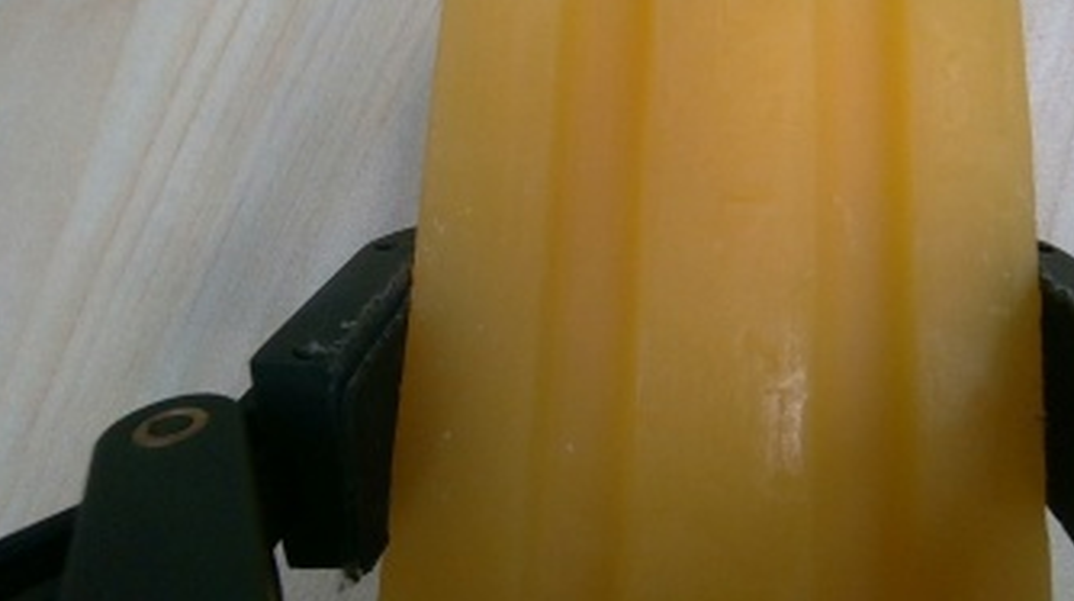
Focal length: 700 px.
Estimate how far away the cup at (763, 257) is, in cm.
7.5
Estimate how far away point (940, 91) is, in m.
0.077
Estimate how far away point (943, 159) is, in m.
0.075
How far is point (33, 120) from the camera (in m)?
0.116
